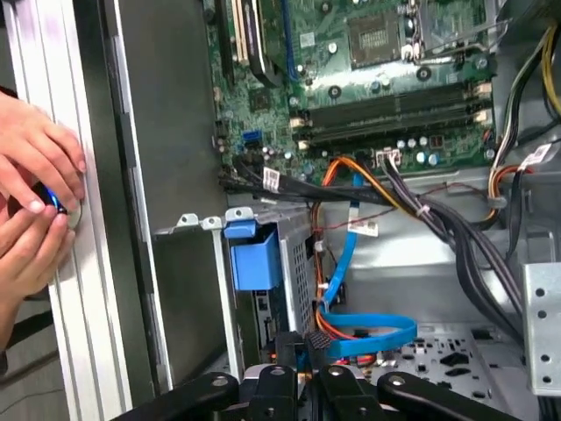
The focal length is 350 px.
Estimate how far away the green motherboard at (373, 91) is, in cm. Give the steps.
Physical span ~ 24.3 cm
Endpoints: (214, 91), (491, 91)
Apparent span = 491 - 214 = 277 px
Depth = focal length * physical span / apparent span = 350 * 24.3 / 277 = 30.7 cm
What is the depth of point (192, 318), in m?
0.28
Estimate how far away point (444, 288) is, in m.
0.32
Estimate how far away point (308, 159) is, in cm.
32.7
